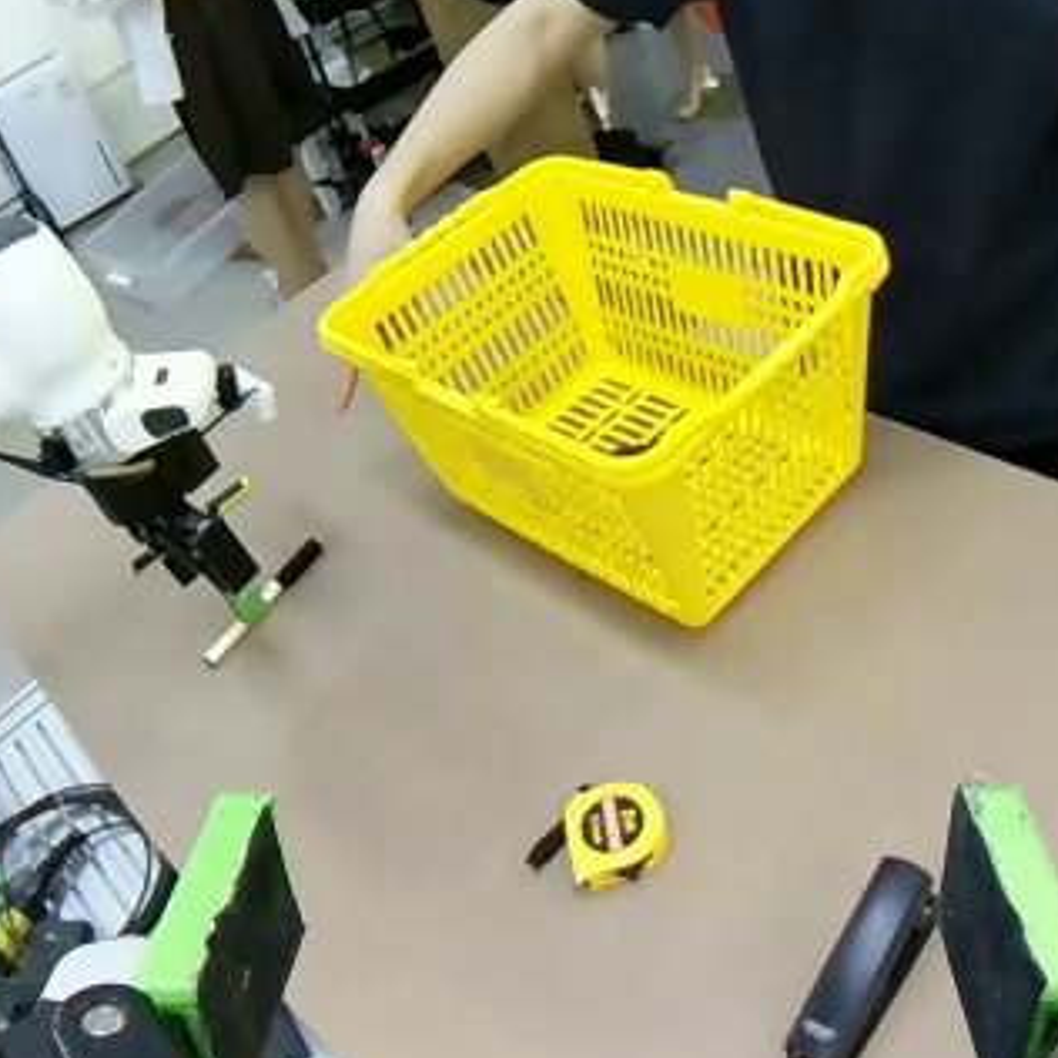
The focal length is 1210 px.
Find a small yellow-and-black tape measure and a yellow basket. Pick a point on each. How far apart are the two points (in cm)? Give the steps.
Small yellow-and-black tape measure: pixel (607, 835), depth ~ 68.4 cm
Yellow basket: pixel (617, 376), depth ~ 103.1 cm
Difference across the image ~ 28.5 cm
Depth difference = 103.1 - 68.4 = 34.7 cm
Distance = sqrt(difference across the image**2 + depth difference**2) = sqrt(28.5**2 + 34.7**2) = 44.9 cm
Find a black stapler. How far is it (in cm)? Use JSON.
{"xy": [865, 962], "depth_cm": 55.3}
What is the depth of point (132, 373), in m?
0.78
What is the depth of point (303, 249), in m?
2.77
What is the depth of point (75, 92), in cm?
407.7
